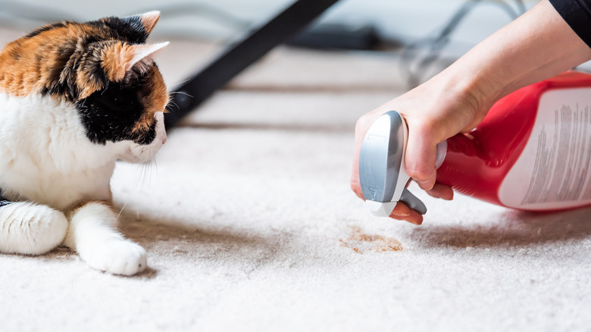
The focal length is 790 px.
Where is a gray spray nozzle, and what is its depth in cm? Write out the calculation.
Location: (386, 166)
Edge pixels: (383, 114), (389, 214)
Apparent span = sqrt((389 - 383)^2 + (214 - 114)^2) = 100 px
Actual span: about 8.5 cm
Depth = focal length * actual span / apparent span = 790 * 8.5 / 100 = 67.2 cm
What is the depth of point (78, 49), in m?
0.675
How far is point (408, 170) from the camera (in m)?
0.677
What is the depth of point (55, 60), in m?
0.675
